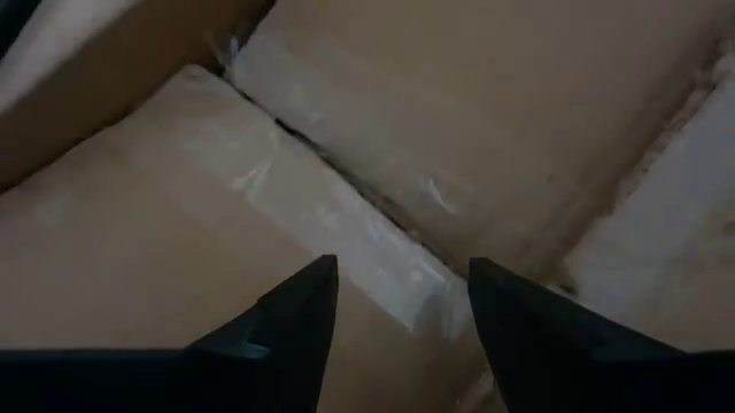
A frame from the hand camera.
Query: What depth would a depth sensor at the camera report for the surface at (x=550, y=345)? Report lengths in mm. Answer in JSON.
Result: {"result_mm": 67}
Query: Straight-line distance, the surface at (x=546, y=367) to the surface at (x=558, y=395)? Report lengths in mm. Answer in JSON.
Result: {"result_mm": 5}
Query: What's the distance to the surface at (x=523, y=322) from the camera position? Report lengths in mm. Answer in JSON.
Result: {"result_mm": 76}
